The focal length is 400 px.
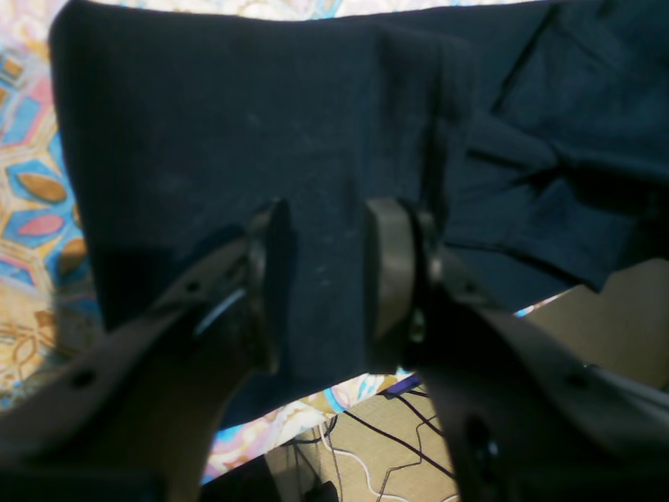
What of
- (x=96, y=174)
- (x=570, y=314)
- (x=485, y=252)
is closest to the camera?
(x=96, y=174)

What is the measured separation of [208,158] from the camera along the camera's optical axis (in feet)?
0.61

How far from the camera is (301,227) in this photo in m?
0.21

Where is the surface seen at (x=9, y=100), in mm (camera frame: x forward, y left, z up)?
(166, 134, 62)

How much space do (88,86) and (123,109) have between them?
0.01 metres

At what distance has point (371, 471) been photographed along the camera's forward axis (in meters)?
1.17

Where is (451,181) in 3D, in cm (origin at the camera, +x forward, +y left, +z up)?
(21.7, -6.3, 3.8)

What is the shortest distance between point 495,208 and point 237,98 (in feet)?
0.56

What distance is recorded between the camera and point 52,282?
0.589 ft

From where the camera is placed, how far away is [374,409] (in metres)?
1.16

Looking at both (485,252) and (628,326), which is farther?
(628,326)

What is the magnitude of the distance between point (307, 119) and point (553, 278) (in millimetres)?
216

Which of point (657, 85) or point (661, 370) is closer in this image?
point (657, 85)

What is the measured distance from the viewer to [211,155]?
0.18 metres

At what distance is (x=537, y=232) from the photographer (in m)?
0.28

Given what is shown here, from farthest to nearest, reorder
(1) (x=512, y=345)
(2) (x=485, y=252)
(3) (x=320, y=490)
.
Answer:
(3) (x=320, y=490) → (2) (x=485, y=252) → (1) (x=512, y=345)

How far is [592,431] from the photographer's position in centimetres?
5.2

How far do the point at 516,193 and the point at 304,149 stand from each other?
0.490 ft

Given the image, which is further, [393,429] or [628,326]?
[628,326]

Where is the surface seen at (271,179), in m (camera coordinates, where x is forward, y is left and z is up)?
(0.197, 0.031, 0.035)

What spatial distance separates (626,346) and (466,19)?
6.500 ft

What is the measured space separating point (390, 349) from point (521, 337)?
3.3 centimetres

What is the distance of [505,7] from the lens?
0.26m
